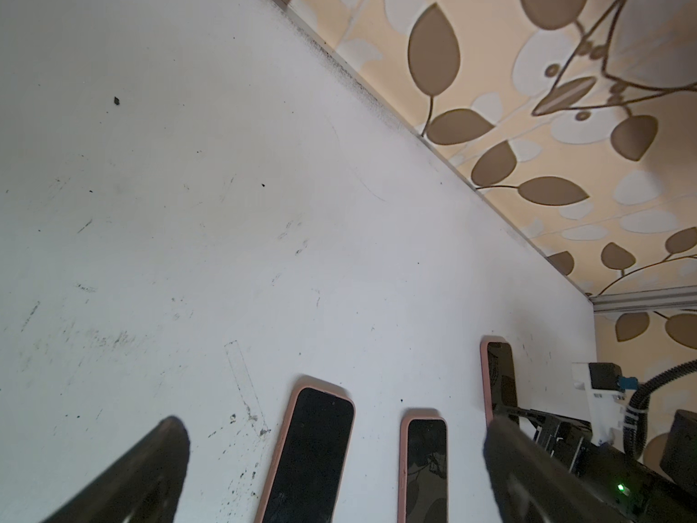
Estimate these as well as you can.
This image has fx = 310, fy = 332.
> Find the depth of the spot at pixel (374, 125). Use centimetres. Tell me briefly.
Close to 45.4 cm.
> Any idea how far the spot at pixel (58, 74) is from the spot at pixel (385, 425), in centimetres? Tell me briefly.
Just about 44.1 cm.
> Estimate how far from the lens the spot at pixel (519, 386) is. Use centimetres. Tell me briefly.
53.2 cm.
> In this picture, how far from the camera is the spot at pixel (296, 32), in centimetres? Answer in a sentence.
It's about 40.4 cm away.
> Measure how much further back the spot at pixel (385, 425) is relative to the spot at pixel (58, 74). Use centimetres. Tell me briefly.
Looks like 11.6 cm.
> distance camera the spot at pixel (515, 182)
Use centimetres. Tell me briefly.
Depth: 58.5 cm.
